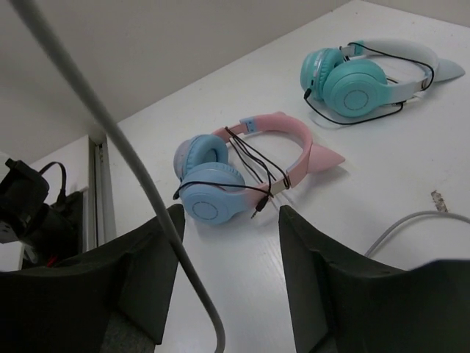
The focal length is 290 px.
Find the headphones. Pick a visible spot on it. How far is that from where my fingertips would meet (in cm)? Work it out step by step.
Where the fingertips would meet: at (230, 211), depth ~ 14.9 cm
Headphones: at (214, 193), depth ~ 34.2 cm
Ahead = object depth - fingertip depth = 34.2 - 14.9 = 19.3 cm
Right of the fingertips ~ -2.6 cm
Down from the fingertips ~ 0.3 cm
Straight-line distance = sqrt(ahead**2 + right**2 + down**2) = sqrt(19.3**2 + (-2.6)**2 + 0.3**2) = 19.5 cm
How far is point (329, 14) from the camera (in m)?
0.705
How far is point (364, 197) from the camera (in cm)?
35.1
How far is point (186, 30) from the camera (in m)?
0.620
